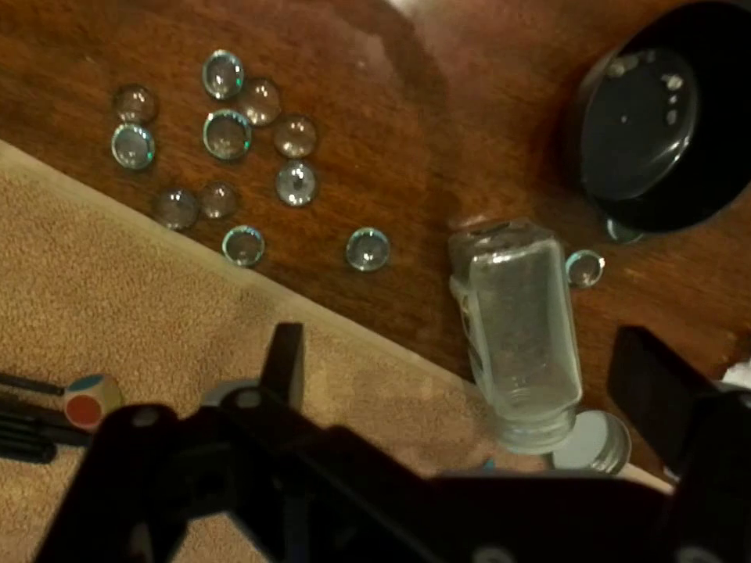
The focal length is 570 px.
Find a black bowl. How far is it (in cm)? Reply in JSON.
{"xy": [742, 116], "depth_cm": 24.7}
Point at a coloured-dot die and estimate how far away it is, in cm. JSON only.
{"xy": [89, 403], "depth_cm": 26.5}
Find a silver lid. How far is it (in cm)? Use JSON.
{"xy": [594, 444], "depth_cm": 30.2}
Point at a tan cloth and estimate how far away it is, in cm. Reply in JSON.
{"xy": [37, 313], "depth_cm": 27.2}
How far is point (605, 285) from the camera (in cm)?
28.9
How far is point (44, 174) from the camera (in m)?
0.256
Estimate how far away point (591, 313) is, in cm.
29.3
